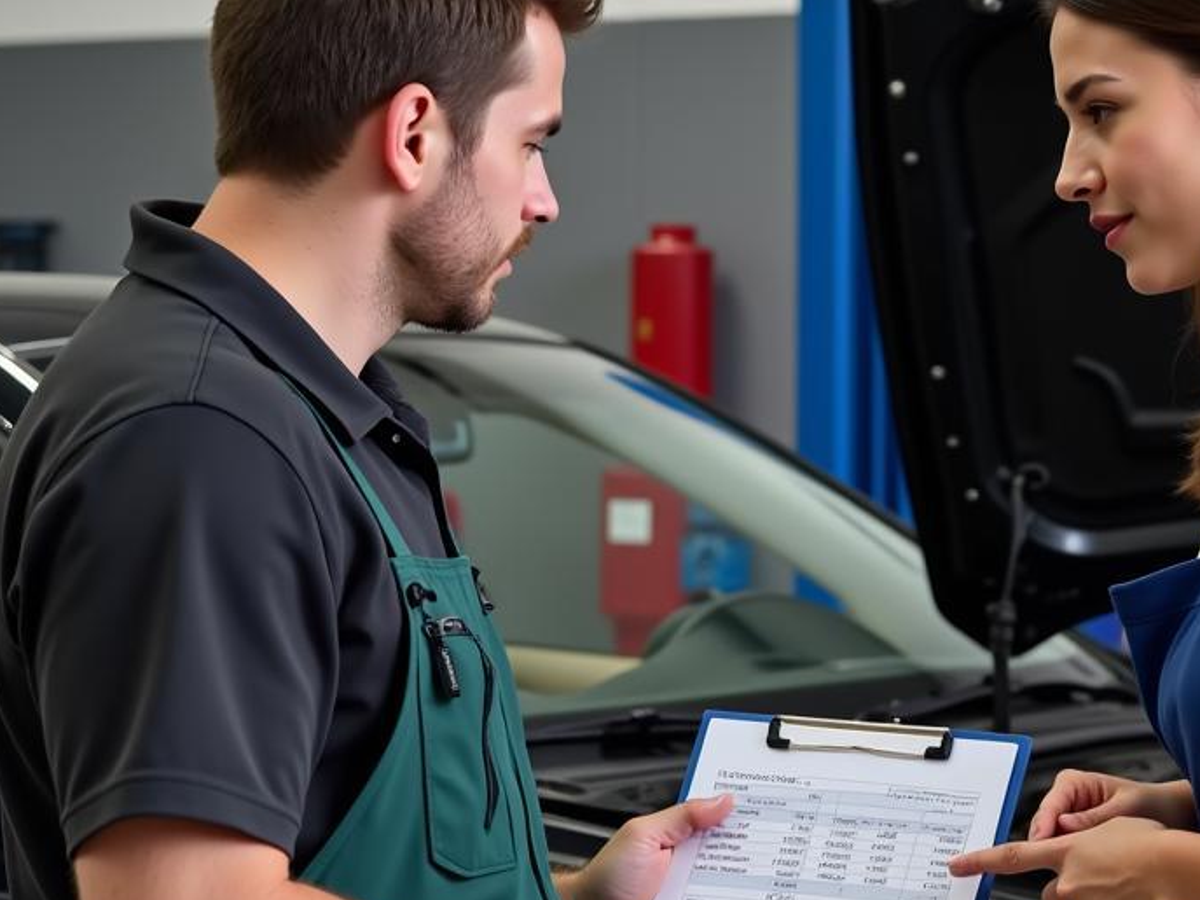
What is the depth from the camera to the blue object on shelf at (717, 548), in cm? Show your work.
Edges: (699, 506), (699, 600)
Actual size across the view ≈ 12.9 cm
Apparent size = 600 - 506 = 94 px
Focal length ≈ 2410 px
Distance = focal length · actual size / apparent size = 2410 · 12.9 / 94 = 330.7 cm
